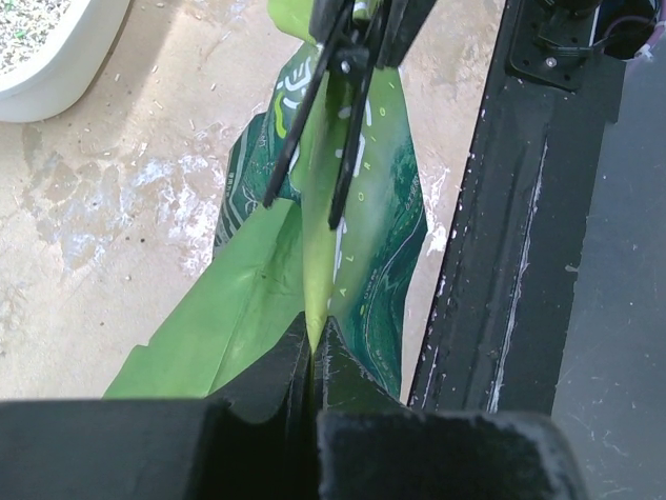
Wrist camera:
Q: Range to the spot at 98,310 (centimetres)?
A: 29.4 centimetres.
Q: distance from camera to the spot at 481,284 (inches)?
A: I'd say 12.8 inches.
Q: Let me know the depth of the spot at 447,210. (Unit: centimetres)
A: Roughly 33.9 centimetres.
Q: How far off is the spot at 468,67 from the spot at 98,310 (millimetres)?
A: I'd say 363 millimetres.
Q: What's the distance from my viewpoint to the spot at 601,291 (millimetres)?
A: Depth: 333 millimetres.
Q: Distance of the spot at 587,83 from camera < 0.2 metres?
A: Nope
